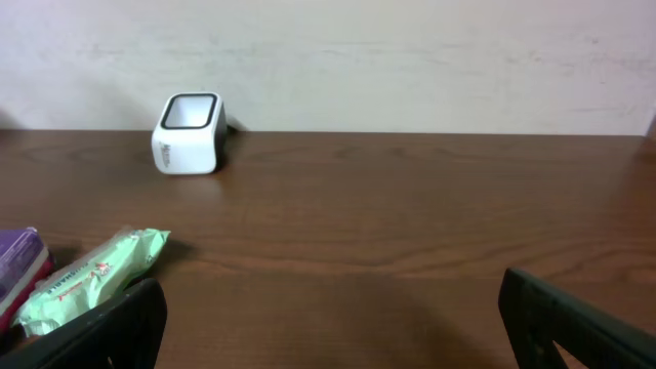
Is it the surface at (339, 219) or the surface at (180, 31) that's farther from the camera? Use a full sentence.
Ranking the surface at (339, 219) and the surface at (180, 31) by depth, the farther comes out as the surface at (180, 31).

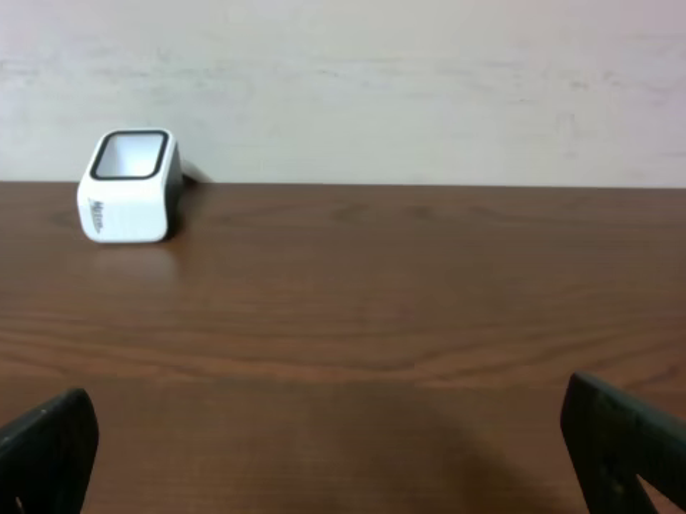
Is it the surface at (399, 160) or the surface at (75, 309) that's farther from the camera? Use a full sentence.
Ranking the surface at (399, 160) and the surface at (75, 309) by depth, the farther comes out as the surface at (399, 160).

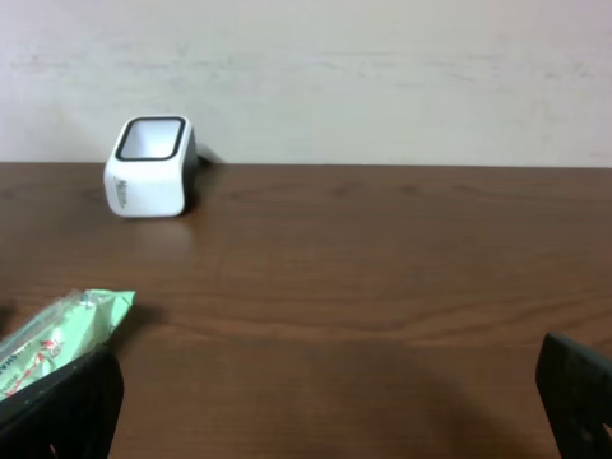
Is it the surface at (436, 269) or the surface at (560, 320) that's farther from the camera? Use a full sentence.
Ranking the surface at (436, 269) and the surface at (560, 320) by depth, the farther comes out as the surface at (436, 269).

